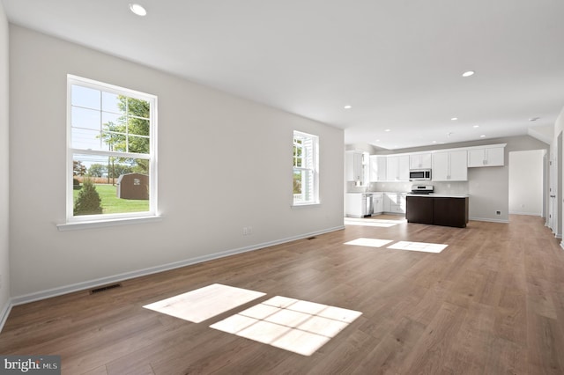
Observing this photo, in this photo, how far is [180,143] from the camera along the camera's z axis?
144 inches

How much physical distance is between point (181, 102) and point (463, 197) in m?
7.58

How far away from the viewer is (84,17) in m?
2.39

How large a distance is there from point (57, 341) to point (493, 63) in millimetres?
5320

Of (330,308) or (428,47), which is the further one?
(428,47)

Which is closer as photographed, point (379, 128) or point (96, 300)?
point (96, 300)

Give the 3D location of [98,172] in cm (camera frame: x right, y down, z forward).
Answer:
(-221, -17, 306)

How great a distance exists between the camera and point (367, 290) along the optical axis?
2.83 meters

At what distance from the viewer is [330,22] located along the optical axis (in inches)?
96.7

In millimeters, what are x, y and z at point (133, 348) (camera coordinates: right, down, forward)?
(-1059, 1147, 1815)

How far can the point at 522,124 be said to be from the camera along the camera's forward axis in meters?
6.36

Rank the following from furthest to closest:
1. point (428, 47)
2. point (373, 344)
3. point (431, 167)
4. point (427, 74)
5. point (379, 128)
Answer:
point (431, 167)
point (379, 128)
point (427, 74)
point (428, 47)
point (373, 344)

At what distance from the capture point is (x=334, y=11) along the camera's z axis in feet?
7.51

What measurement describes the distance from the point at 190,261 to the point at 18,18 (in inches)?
127

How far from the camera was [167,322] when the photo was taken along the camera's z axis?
2.16 metres

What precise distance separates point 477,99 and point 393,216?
19.3 ft

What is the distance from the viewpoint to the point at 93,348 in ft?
5.95

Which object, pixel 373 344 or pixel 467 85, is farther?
pixel 467 85

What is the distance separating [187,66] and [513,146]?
969cm

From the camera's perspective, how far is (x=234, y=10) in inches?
90.4

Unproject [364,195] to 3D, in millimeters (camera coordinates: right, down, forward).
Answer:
(2979, 303, 9203)

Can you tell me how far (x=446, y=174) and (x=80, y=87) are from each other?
9.84 metres

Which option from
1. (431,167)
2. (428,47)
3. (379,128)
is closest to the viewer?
(428,47)
